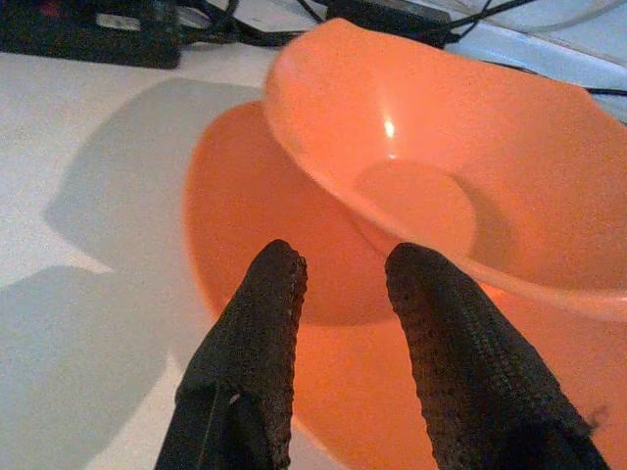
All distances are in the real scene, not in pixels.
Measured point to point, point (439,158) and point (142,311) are 6.9 inches apart.
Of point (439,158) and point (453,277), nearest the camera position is point (453,277).
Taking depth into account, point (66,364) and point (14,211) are 3.1 inches apart.
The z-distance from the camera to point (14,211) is 6.6 inches.
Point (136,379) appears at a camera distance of 5.2 inches.
